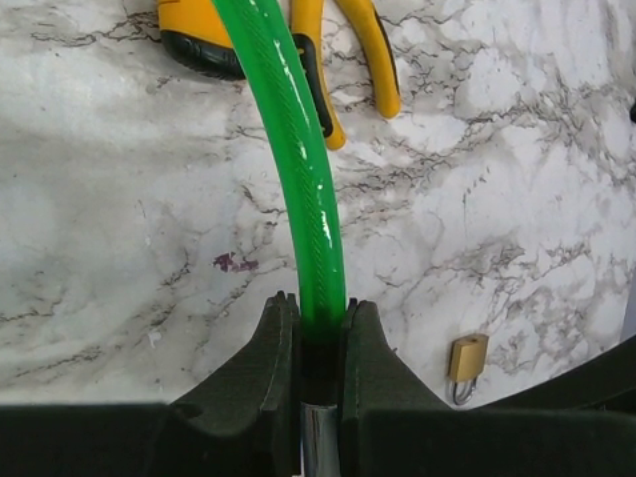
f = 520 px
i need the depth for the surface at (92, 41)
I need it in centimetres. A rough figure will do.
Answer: Approximately 20 centimetres.
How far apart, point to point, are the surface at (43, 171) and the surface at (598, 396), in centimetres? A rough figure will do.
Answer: Approximately 22 centimetres.
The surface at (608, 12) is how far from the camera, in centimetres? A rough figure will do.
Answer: 46 centimetres.
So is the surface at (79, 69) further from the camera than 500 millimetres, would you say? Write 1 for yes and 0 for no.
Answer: 0
